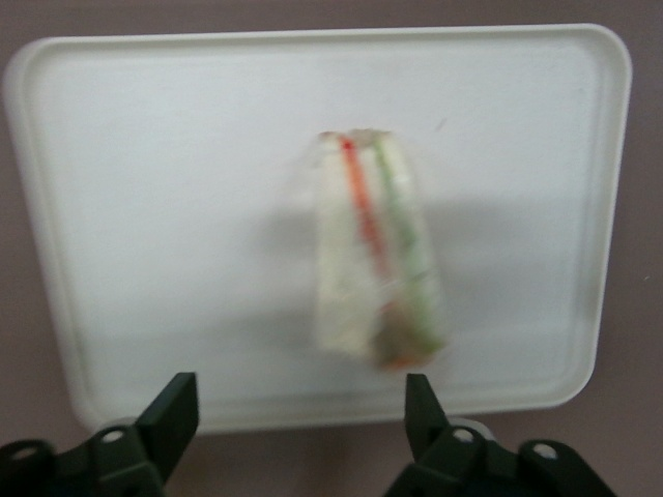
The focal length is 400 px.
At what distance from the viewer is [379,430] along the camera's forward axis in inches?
12.40

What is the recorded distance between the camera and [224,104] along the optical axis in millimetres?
250

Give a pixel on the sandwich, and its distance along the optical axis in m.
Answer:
[378,255], 0.276 m

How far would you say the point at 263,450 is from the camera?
31.4 cm

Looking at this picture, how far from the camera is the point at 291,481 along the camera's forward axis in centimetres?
32.2

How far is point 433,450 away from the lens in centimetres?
10.1

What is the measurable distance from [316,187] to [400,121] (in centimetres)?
6.9

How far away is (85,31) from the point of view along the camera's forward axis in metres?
0.237

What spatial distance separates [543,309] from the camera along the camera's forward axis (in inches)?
11.66

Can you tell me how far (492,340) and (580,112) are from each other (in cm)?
16.8

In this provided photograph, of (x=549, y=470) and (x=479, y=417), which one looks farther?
(x=479, y=417)

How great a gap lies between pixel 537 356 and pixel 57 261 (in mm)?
351

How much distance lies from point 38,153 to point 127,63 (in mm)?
80

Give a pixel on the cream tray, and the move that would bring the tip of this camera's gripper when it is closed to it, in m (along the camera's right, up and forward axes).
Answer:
(155, 206), offset (-0.105, 0.083, 0.099)

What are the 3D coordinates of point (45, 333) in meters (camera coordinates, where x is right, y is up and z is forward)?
(-0.204, -0.056, 0.281)

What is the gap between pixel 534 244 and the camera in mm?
284

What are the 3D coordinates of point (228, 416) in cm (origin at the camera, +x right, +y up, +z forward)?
(-8.0, -12.3, 30.3)

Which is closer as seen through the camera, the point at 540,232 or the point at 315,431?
the point at 540,232

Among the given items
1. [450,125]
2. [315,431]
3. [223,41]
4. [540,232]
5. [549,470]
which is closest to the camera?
[549,470]
